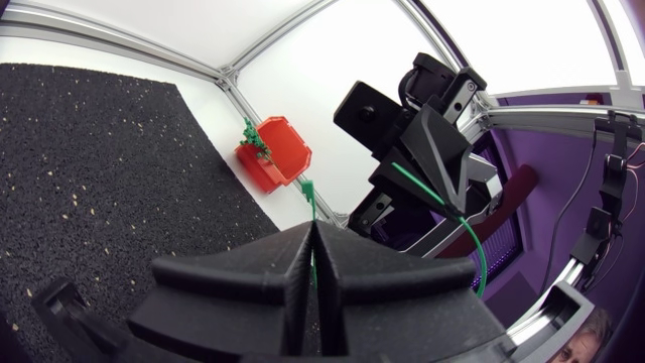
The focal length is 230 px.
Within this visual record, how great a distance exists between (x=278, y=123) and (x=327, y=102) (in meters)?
0.21

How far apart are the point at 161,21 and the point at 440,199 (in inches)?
22.47

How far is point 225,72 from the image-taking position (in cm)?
73.0

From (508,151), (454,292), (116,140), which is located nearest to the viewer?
(454,292)

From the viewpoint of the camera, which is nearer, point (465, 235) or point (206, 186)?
point (206, 186)

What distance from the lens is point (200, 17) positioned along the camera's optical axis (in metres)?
0.43

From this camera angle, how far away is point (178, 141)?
0.32 metres

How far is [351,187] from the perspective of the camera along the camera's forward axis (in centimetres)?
82.6

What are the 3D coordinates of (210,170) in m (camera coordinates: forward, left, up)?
(0.360, 0.174, -0.011)

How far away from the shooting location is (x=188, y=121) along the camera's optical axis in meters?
0.39

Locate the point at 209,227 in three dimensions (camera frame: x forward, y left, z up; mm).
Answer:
(272, 137, -83)

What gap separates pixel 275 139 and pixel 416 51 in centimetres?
61.2

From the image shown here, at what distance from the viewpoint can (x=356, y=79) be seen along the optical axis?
75.7cm

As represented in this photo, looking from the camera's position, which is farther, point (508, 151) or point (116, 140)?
point (508, 151)

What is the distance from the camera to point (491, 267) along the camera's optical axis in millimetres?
2661

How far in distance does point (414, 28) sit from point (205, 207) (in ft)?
2.93

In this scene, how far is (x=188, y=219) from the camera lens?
0.25m
